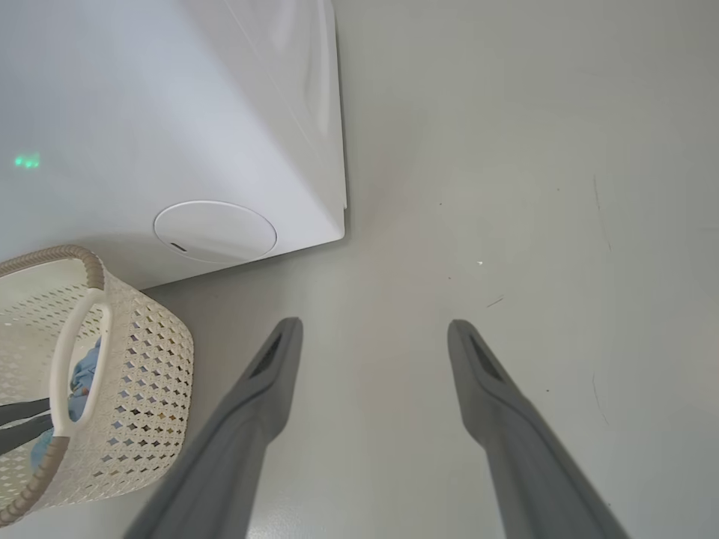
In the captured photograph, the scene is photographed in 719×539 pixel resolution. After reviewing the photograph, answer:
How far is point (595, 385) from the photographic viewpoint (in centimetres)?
26.6

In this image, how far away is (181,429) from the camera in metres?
0.346

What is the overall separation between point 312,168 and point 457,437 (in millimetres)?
248

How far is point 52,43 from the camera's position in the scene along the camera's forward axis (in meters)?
0.176

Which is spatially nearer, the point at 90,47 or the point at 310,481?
the point at 90,47

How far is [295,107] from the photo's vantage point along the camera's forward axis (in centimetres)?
29.8

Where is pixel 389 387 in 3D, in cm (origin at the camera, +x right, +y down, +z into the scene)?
(2.6, 10.2, 31.8)

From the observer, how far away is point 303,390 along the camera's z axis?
0.344 m

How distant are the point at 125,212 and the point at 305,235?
15.6 cm

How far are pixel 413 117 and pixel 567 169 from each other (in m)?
0.181

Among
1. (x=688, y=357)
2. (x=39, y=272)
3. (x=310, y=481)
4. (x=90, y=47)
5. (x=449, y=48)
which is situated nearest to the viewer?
(x=90, y=47)

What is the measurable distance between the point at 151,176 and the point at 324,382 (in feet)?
0.731

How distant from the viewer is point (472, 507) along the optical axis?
0.862 feet

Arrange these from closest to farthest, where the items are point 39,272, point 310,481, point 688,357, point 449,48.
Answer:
point 688,357, point 310,481, point 39,272, point 449,48

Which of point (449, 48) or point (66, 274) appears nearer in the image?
point (66, 274)

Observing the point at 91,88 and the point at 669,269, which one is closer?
the point at 91,88

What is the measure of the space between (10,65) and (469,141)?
36.9cm

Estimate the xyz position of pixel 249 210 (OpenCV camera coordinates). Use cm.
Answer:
(-9.6, -5.2, 32.3)

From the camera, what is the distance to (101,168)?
0.259 meters

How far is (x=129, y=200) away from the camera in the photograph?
295 millimetres

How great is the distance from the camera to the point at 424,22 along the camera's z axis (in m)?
0.489

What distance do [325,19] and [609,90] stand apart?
0.347 meters

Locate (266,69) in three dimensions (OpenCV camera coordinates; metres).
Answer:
(-0.065, -0.141, 0.256)
